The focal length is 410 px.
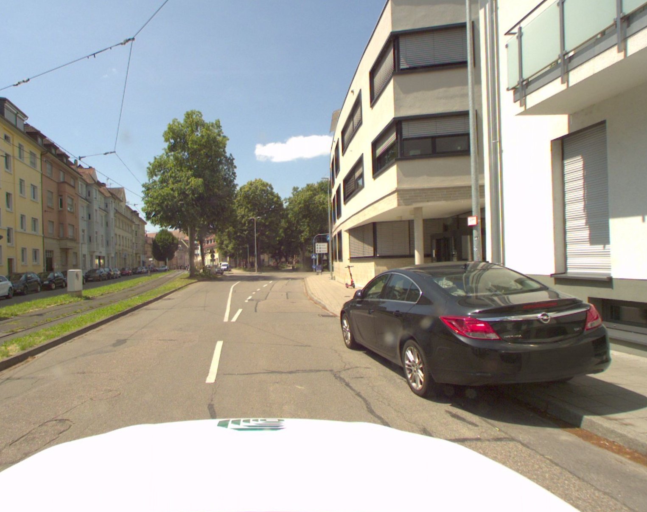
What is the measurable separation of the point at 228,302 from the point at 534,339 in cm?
1367

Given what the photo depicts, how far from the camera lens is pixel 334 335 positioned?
9039 millimetres

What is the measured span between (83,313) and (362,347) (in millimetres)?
10677

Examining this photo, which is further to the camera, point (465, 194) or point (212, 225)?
point (212, 225)

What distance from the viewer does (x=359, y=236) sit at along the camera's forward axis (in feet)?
78.2

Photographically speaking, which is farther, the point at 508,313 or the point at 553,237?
the point at 553,237

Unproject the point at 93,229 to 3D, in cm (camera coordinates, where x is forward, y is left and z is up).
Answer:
(5351, 3276, 374)

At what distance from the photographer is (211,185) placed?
39.4 meters

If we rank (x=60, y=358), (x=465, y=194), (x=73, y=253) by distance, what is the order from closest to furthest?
(x=60, y=358), (x=465, y=194), (x=73, y=253)

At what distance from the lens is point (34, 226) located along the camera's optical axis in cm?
3536

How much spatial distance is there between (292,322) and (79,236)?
1956 inches

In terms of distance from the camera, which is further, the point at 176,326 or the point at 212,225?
the point at 212,225

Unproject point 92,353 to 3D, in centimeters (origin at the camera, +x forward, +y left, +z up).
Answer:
(693, 429, -179)

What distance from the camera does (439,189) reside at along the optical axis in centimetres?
1532

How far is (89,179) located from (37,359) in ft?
186

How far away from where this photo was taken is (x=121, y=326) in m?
10.4

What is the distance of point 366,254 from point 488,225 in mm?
12785

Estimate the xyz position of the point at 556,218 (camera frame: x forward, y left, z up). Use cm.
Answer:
(827, -400, 65)

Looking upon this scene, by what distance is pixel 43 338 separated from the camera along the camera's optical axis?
25.8 feet

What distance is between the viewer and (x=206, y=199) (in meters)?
39.6

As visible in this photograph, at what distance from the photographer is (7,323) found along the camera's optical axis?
1058 centimetres

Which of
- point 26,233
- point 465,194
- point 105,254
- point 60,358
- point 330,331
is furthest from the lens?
point 105,254

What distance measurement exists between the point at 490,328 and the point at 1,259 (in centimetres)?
3586
